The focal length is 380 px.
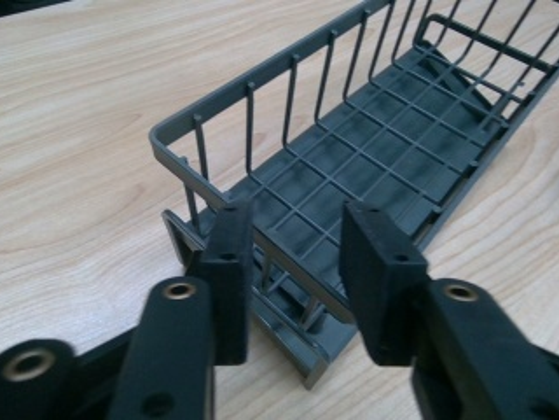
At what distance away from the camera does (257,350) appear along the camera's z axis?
0.191 metres

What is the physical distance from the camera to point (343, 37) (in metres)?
0.340

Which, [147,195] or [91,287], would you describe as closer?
[91,287]

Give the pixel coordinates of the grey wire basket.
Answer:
(381, 149)

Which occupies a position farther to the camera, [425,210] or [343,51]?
[343,51]

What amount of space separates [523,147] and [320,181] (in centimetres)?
16.2

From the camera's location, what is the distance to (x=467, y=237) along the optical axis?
235 mm

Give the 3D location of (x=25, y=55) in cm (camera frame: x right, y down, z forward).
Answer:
(-20.6, -12.6, 29.6)

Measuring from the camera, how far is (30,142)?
25.0 cm

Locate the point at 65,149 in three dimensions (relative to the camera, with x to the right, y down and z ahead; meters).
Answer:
(-0.145, -0.041, 0.249)

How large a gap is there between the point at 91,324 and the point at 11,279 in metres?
0.054

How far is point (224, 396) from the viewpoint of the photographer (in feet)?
0.586

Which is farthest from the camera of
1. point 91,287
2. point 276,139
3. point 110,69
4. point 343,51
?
point 343,51

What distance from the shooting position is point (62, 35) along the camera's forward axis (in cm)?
31.3

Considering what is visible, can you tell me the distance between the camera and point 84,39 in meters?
0.313

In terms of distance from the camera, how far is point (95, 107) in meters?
0.272

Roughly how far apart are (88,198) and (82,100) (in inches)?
3.56

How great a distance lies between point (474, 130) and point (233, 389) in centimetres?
22.2
